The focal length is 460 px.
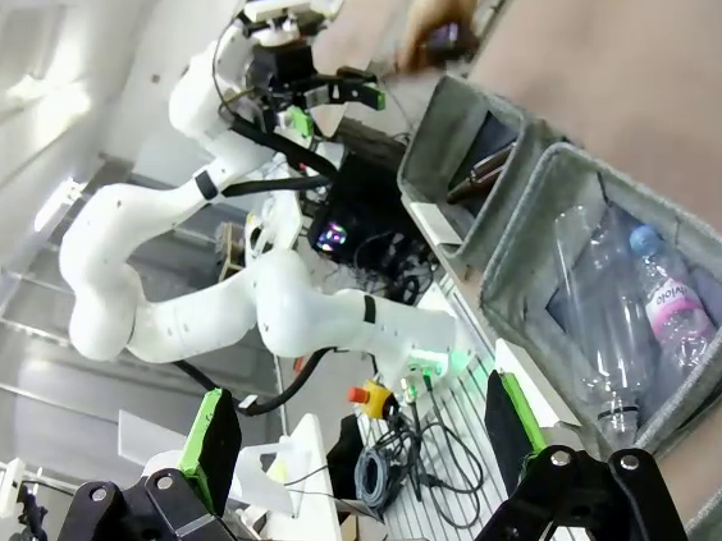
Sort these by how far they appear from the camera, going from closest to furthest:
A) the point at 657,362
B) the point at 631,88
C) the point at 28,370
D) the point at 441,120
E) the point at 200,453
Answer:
the point at 200,453 → the point at 657,362 → the point at 631,88 → the point at 441,120 → the point at 28,370

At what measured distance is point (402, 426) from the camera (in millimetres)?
905

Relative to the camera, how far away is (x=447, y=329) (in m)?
0.891

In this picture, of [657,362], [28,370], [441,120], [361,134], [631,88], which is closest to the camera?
[657,362]

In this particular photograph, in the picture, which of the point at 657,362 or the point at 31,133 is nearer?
the point at 657,362

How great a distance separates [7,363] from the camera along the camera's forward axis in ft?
8.758

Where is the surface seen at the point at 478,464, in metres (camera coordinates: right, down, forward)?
(0.190, 0.311, 0.686)

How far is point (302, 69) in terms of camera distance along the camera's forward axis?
1.760 feet

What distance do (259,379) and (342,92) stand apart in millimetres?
3728

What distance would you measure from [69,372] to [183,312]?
3026mm

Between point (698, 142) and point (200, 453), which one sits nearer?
point (200, 453)

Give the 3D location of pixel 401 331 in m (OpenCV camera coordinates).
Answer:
(0.077, 0.117, 0.882)

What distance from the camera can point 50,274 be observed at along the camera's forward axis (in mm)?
3464

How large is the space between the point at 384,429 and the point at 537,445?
36.21 inches

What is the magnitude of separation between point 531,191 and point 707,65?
0.270 meters

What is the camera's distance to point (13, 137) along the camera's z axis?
103.54 inches

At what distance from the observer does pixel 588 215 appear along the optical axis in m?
0.476

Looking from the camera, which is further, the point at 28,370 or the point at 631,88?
the point at 28,370

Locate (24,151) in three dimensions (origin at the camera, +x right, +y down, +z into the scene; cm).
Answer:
(-261.1, -95.3, 287.6)

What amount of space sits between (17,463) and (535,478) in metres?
0.564

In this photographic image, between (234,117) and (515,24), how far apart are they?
566 mm

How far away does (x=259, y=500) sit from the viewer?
36.71 inches

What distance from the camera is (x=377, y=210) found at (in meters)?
2.280
